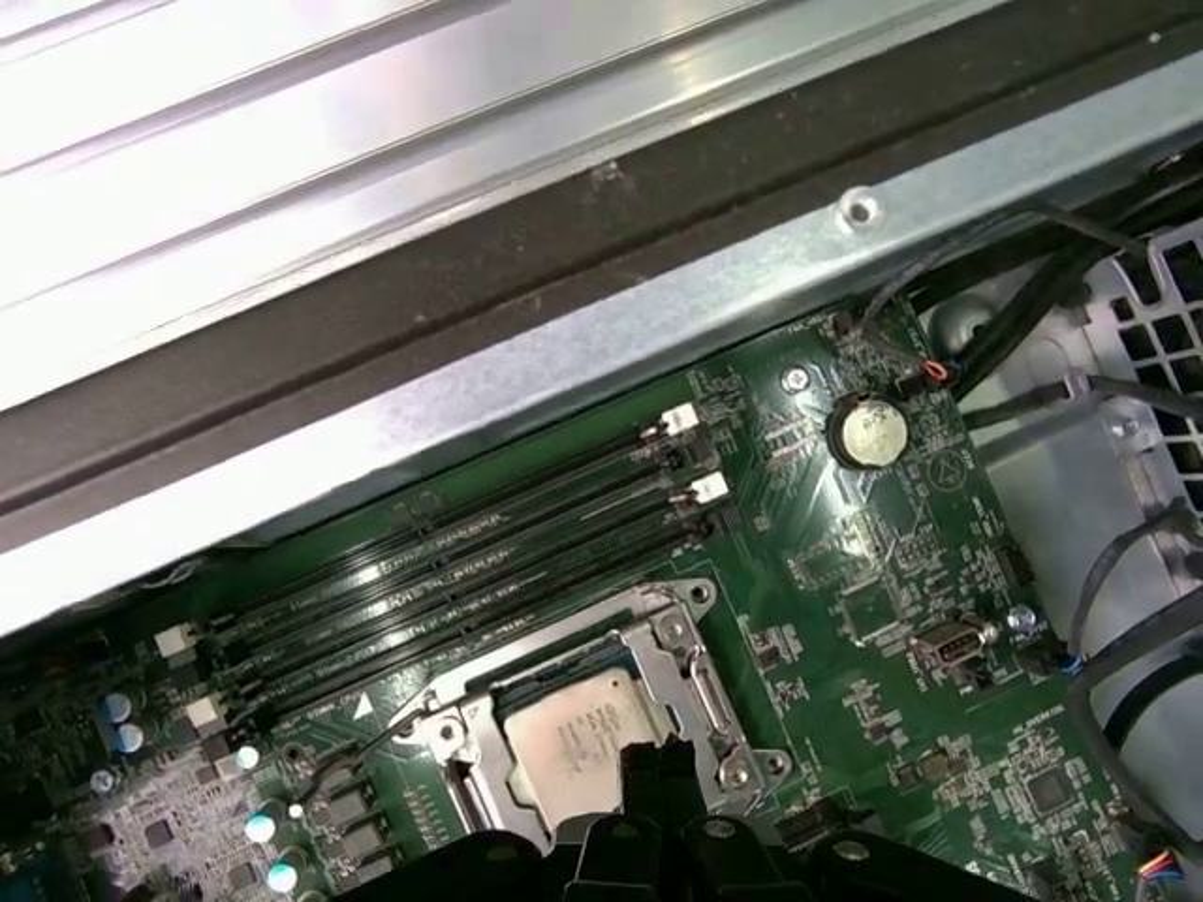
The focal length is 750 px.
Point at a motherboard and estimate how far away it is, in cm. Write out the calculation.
Location: (754, 559)
Opposite edges: (119, 606), (1038, 606)
Size in the image = 1038 - 119 = 919 px
True size ~ 27.2 cm
Depth = focal length * true size / size in the image = 750 * 27.2 / 919 = 22.2 cm
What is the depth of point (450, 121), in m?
0.231
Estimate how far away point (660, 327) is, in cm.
7.2
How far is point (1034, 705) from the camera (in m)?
0.226
